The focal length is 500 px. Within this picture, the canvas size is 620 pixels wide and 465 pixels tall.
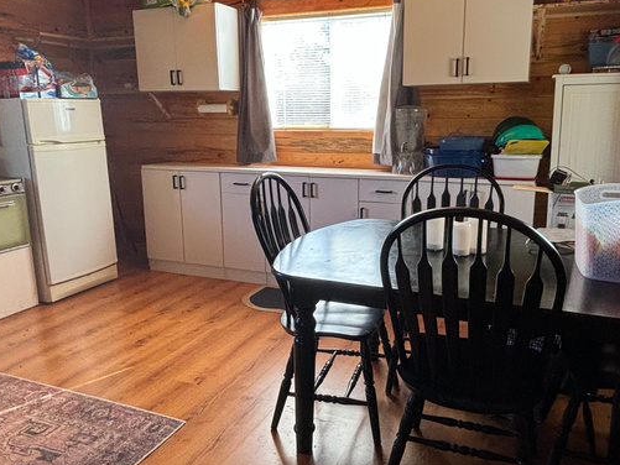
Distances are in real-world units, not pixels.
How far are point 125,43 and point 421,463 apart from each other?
417 cm

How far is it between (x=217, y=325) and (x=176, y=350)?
1.18 ft

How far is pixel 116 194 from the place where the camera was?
4.88m

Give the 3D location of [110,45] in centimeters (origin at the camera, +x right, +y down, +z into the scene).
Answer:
(-174, -167, 456)

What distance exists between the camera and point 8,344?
2982 millimetres

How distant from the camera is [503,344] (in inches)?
53.6

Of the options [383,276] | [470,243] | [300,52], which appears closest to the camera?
[383,276]

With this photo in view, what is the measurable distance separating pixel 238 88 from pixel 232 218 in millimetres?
1050

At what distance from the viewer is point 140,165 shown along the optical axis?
4733 mm

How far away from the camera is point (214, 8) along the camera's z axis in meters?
3.73

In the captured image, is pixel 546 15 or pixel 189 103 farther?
pixel 189 103

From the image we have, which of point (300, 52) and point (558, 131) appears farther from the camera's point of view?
point (300, 52)

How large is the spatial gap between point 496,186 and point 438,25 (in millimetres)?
1376

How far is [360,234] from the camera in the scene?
2080 millimetres

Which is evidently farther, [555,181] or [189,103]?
[189,103]

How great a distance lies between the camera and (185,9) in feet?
12.4

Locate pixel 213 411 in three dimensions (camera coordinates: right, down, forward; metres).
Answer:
(-0.40, 0.76, 2.22)

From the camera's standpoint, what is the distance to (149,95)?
452cm

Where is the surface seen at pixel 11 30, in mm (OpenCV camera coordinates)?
(-2304, -1585, 4070)

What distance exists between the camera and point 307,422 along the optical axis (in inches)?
74.0

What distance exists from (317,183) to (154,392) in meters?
1.74

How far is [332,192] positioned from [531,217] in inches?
51.5

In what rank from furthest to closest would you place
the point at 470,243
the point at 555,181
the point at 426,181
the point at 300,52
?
the point at 300,52 > the point at 426,181 > the point at 555,181 > the point at 470,243
